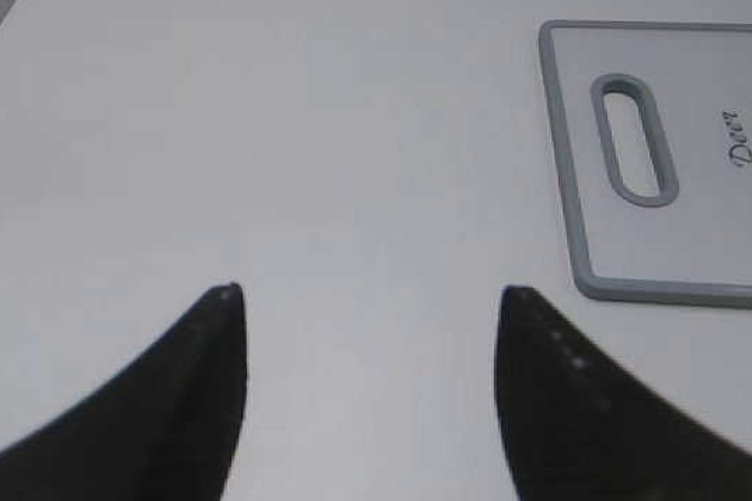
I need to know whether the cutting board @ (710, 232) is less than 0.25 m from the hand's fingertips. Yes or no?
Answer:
no
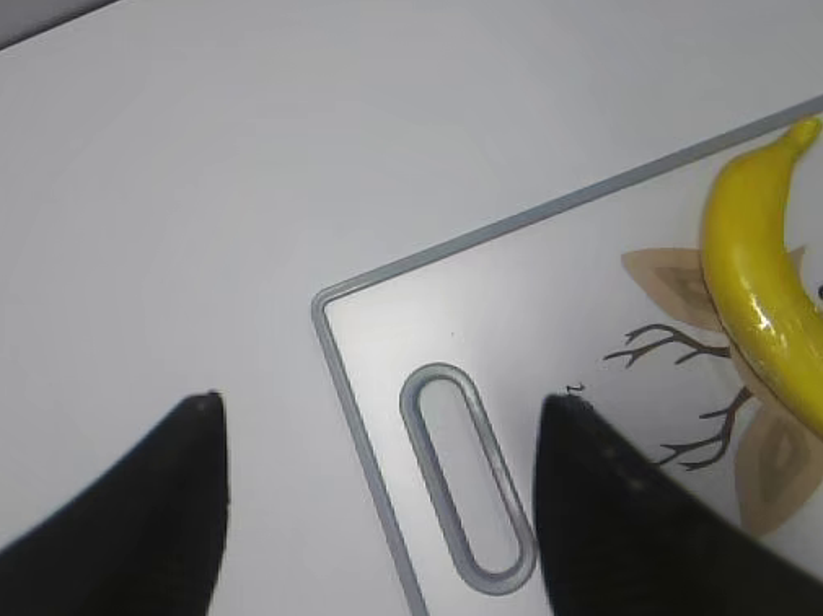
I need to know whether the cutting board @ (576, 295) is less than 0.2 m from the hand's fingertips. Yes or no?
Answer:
no
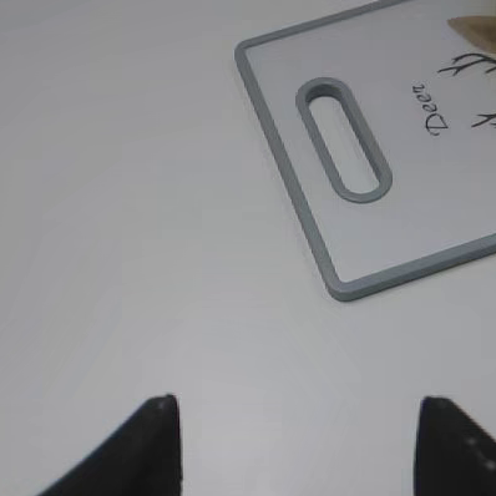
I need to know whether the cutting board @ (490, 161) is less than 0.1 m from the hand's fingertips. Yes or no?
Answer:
no
